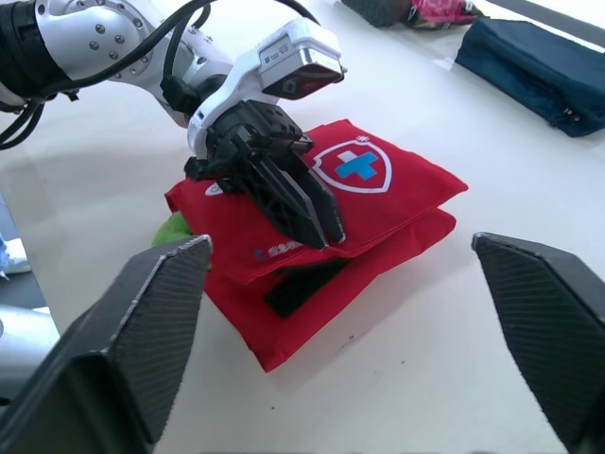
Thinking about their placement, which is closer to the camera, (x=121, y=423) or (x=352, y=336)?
(x=121, y=423)

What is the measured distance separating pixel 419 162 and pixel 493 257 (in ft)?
0.658

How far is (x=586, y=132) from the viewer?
1.476 feet

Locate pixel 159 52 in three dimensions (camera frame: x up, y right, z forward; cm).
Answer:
(12.6, -10.3, 26.0)

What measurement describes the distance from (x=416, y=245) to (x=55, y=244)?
282 millimetres

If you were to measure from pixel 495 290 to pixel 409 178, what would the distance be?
7.40 inches

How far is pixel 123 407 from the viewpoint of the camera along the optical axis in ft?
0.199

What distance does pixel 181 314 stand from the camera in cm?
8.0

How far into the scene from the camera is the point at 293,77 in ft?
0.738

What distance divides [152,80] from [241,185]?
0.370 feet

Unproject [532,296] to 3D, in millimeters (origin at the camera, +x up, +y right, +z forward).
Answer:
(-14, 48, 76)

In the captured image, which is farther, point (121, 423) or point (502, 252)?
point (502, 252)

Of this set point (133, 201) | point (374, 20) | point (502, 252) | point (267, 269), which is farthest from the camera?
point (374, 20)

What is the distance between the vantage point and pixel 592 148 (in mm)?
449

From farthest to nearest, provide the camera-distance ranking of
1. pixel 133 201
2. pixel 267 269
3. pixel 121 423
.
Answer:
pixel 133 201, pixel 267 269, pixel 121 423

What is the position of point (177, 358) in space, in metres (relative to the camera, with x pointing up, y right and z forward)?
(-0.027, -0.026, 0.075)

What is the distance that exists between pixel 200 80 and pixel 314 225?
0.133m

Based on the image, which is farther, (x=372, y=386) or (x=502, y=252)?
(x=372, y=386)

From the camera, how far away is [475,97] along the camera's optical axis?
49.9 centimetres

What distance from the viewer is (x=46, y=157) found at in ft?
1.152

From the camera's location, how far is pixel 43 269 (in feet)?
0.907

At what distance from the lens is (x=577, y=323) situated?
2.50 inches

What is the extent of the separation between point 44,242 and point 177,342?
0.281 m
